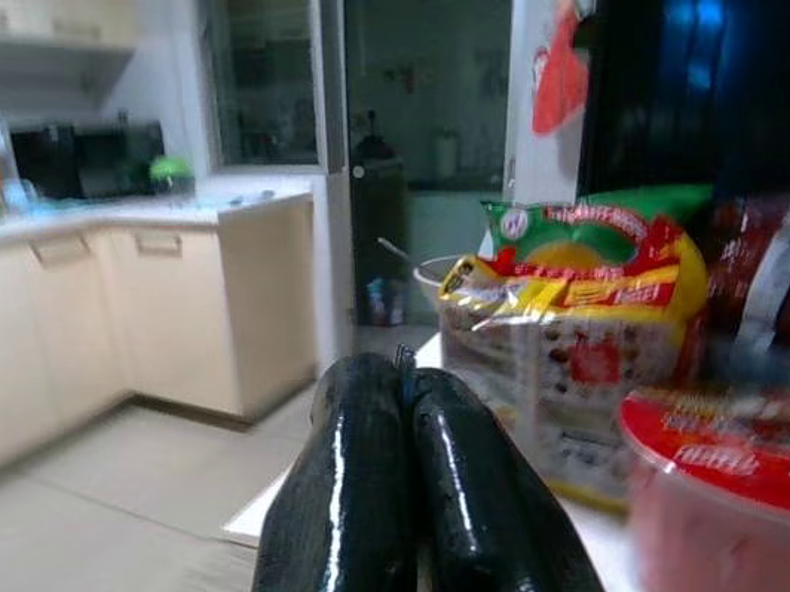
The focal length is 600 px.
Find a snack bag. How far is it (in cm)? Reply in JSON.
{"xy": [551, 341], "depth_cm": 34.6}
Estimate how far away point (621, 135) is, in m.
0.453
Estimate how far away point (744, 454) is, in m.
0.259
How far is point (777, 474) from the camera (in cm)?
24.4
